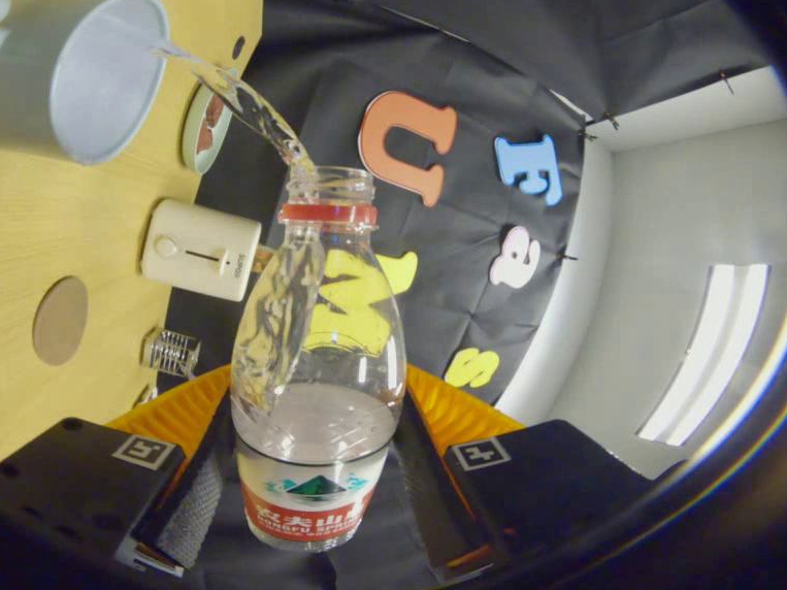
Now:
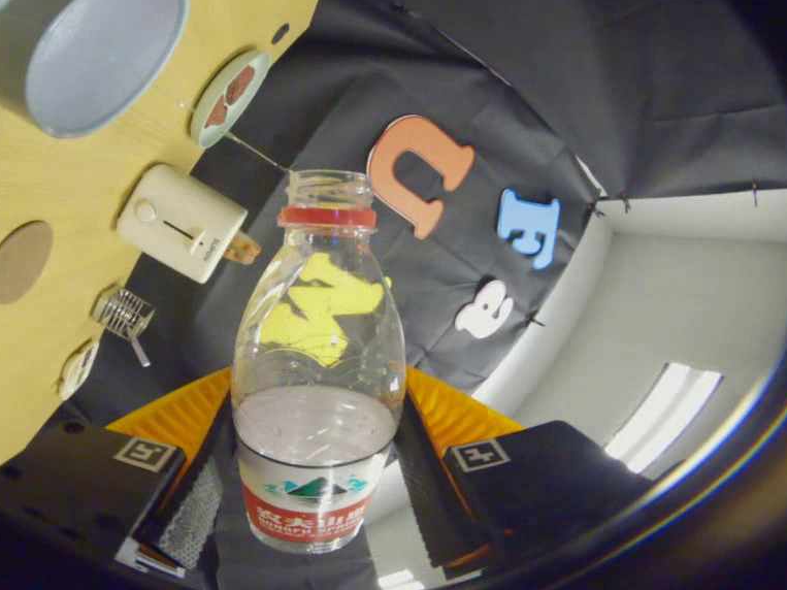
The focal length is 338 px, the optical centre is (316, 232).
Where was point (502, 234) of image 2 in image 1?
[507, 181]
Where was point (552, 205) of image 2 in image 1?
[545, 141]
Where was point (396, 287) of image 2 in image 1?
[422, 260]
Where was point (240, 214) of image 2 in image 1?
[255, 227]
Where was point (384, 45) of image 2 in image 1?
[334, 33]
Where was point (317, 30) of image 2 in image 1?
[272, 36]
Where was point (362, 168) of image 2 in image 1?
[355, 157]
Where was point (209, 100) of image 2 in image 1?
[193, 127]
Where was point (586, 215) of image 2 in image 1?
[580, 142]
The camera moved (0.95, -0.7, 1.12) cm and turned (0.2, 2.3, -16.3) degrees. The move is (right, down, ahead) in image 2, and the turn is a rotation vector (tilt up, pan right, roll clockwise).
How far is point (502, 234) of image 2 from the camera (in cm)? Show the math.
In image 1: (507, 181)
Lens distortion: too large to triangulate
Estimated depth ≈ 103.8 cm
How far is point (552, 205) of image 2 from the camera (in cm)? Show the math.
In image 1: (545, 141)
Lens distortion: too large to triangulate
Estimated depth ≈ 107.7 cm
